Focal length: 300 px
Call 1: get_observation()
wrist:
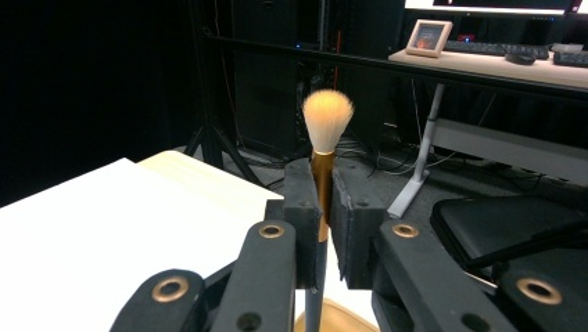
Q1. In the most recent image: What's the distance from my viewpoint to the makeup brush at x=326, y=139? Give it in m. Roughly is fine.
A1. 0.09 m

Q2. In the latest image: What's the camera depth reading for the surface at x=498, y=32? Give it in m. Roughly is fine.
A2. 1.39 m

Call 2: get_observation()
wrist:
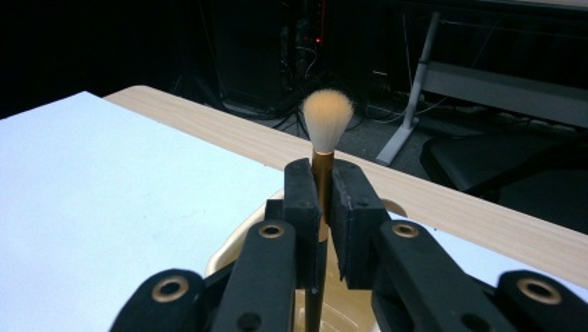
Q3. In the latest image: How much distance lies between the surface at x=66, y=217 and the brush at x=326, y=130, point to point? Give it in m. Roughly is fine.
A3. 0.33 m

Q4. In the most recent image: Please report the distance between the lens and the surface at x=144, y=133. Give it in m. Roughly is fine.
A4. 0.43 m

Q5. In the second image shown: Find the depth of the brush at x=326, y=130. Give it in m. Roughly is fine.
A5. 0.09 m

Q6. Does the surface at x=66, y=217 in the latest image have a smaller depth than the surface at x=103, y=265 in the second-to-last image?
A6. yes

